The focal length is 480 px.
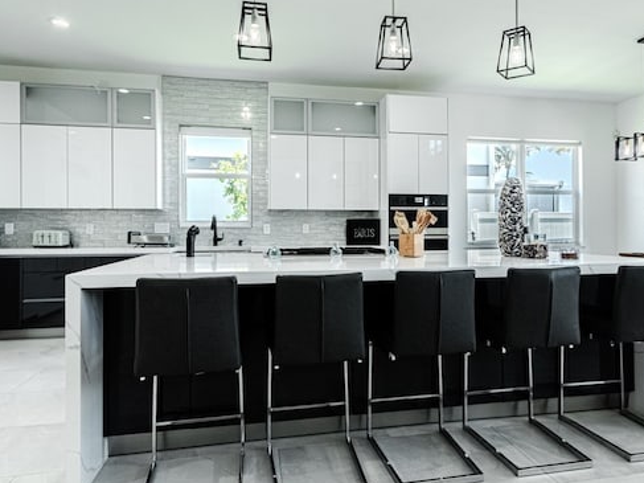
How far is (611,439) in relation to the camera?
247 centimetres

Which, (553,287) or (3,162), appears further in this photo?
(3,162)

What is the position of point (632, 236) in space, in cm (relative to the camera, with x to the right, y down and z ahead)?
(424, -7, 621)

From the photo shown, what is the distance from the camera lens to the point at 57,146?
5.38 metres

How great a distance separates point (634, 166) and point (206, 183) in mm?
5651

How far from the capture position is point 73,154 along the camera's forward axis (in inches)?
213

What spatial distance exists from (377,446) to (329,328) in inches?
31.1

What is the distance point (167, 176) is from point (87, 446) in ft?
13.1

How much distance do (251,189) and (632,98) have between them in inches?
205

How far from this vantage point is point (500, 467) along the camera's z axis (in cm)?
226

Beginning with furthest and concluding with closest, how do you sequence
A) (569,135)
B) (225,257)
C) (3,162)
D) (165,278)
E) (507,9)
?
(569,135) > (3,162) > (507,9) > (225,257) > (165,278)

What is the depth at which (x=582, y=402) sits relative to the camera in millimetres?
2908

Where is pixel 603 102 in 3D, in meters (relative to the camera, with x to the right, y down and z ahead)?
(3.96, -1.95, 6.39)

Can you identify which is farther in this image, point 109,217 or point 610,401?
point 109,217

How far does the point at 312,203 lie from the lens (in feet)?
18.9

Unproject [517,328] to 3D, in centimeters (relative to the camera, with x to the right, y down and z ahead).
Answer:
(98, 44, 233)

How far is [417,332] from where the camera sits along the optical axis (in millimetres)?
2253

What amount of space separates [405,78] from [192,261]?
3.86 meters

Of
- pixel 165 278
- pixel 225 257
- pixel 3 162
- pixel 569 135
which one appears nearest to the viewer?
pixel 165 278

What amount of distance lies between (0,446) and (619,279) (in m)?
3.40

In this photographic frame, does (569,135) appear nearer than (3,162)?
No

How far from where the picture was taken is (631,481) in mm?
2098

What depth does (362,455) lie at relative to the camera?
2429mm
